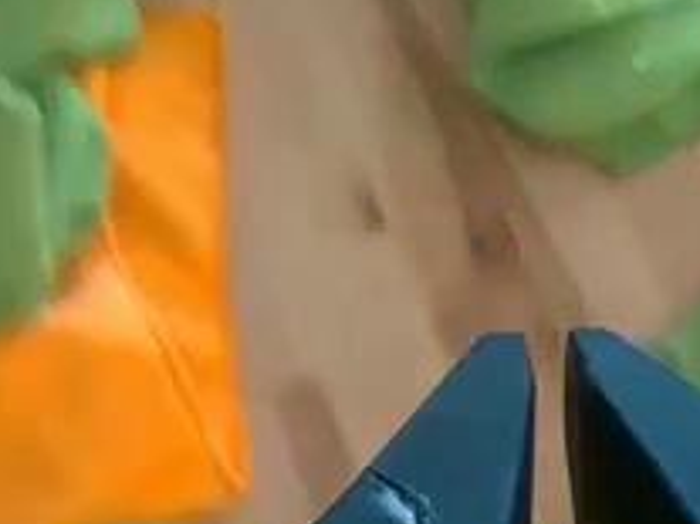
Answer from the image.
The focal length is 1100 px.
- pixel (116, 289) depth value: 14.9 inches
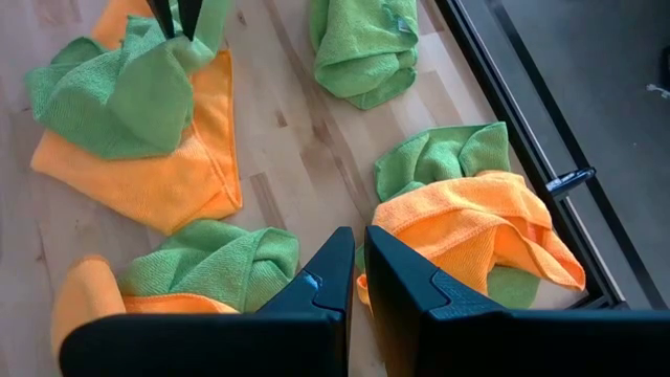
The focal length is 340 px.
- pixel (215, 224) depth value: 13.3 inches
